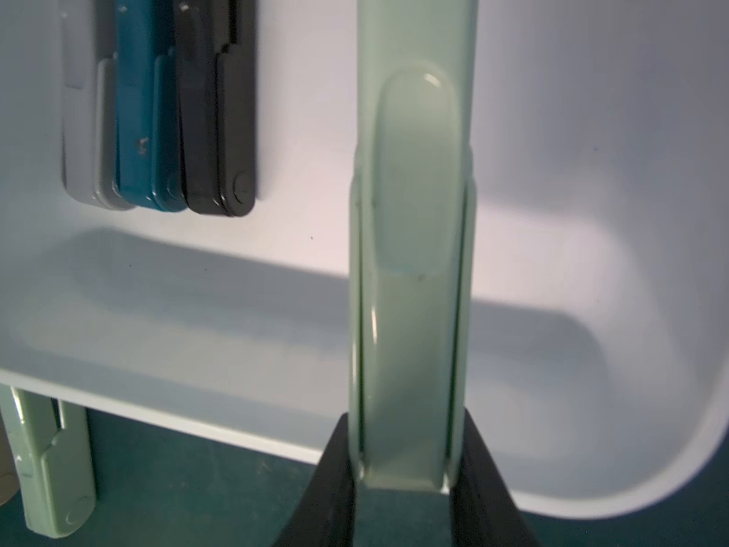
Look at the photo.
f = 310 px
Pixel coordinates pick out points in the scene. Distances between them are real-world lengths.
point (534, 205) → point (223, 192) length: 6 inches
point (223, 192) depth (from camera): 7 inches
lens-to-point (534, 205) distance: 6 inches
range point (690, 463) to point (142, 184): 10 inches
